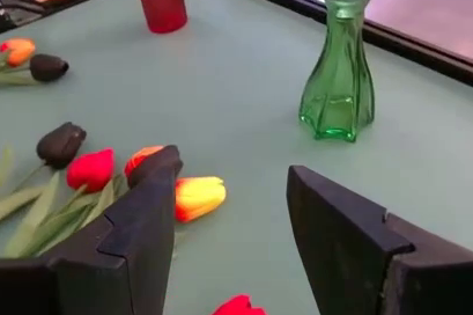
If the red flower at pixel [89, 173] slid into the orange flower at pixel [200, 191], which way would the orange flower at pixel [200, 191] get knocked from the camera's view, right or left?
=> Right.
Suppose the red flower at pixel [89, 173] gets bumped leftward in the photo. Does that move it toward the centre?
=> No.
